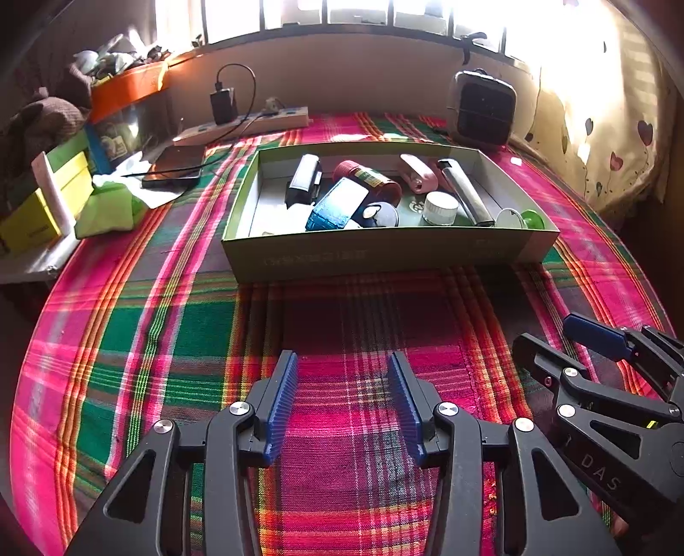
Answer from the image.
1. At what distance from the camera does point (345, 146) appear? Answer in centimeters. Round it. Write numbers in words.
twenty-three centimetres
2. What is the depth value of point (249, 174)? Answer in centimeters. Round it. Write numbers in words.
nineteen centimetres
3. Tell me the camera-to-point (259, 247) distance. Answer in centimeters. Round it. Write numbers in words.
fourteen centimetres
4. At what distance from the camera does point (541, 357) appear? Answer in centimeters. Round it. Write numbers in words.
ten centimetres
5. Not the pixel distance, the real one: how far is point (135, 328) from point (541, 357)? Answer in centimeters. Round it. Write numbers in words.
twenty-four centimetres
